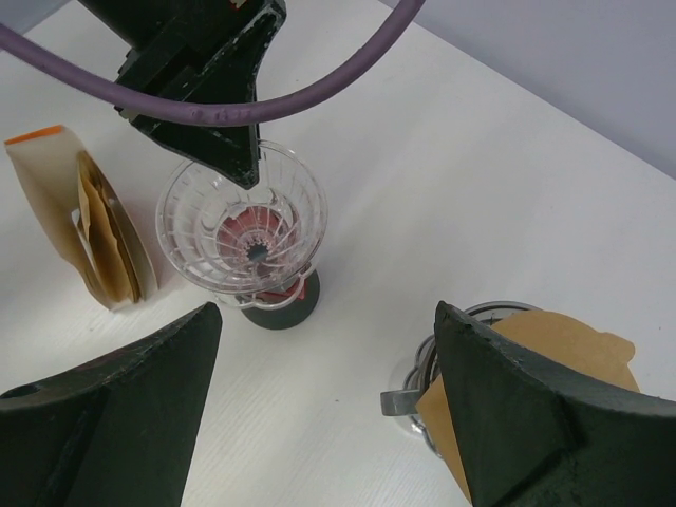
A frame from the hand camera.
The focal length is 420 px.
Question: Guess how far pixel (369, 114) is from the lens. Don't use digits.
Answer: Fifty-three centimetres.

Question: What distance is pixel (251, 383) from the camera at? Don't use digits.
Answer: Forty-two centimetres.

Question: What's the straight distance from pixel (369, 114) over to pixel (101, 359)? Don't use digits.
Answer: Forty-nine centimetres.

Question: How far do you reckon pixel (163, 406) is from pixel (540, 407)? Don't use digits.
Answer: Eight centimetres.

